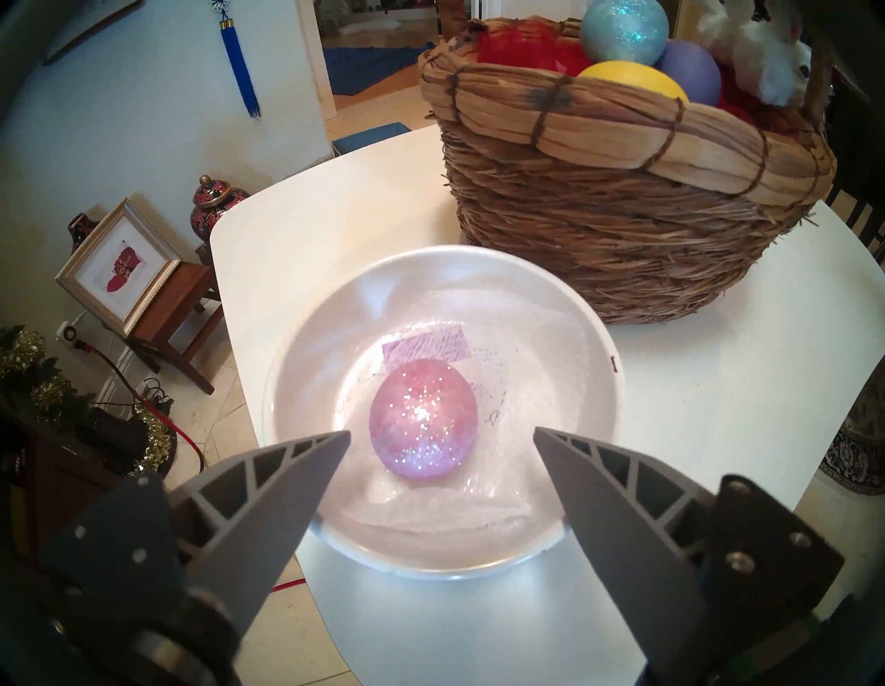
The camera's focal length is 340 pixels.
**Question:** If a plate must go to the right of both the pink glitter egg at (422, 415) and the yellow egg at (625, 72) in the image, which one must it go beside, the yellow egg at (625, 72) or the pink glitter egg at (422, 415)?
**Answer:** the yellow egg

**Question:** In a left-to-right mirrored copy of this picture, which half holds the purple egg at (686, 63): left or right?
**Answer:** left

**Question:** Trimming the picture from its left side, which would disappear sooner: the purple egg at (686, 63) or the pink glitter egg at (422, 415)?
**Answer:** the pink glitter egg

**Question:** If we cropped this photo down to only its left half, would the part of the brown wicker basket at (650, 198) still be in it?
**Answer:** no

